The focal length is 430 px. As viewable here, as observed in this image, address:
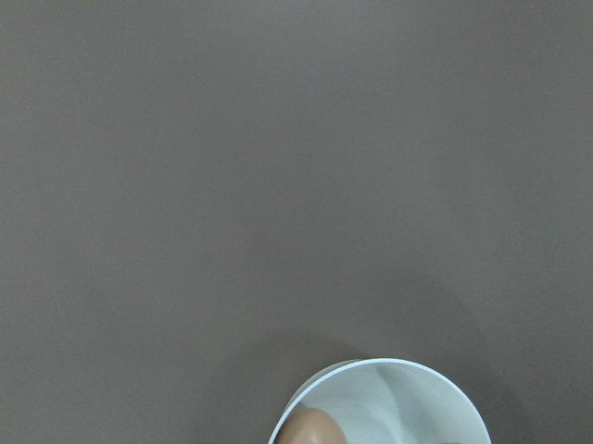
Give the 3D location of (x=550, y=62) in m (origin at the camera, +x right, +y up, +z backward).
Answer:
(0.173, 0.111, -0.292)

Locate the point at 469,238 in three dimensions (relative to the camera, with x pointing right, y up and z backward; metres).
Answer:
(0.110, -0.009, -0.275)

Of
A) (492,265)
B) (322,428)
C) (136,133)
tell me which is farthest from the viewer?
(492,265)

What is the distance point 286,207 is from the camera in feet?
0.858

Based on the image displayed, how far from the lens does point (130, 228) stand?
24.9cm

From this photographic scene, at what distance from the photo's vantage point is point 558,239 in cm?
28.3

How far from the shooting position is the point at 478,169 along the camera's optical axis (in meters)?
0.279

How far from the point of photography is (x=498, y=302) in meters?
0.274

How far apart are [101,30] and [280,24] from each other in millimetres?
107

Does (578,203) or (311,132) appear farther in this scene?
(578,203)

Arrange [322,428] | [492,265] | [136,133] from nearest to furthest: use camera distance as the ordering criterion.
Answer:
[322,428], [136,133], [492,265]

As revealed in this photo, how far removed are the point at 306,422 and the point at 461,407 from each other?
0.270ft

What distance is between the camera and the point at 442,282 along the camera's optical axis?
0.888 feet

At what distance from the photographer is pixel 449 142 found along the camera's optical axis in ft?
0.912

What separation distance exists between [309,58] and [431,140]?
0.306 ft

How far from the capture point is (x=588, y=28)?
298 millimetres

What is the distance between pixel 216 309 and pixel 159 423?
0.231 feet

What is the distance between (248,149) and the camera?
0.261m

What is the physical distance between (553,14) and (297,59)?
7.23 inches

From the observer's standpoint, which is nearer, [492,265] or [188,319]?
[188,319]

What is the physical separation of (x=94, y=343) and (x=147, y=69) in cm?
16.2

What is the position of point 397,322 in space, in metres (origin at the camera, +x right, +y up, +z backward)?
(0.062, -0.060, -0.265)

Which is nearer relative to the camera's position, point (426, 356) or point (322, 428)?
point (322, 428)
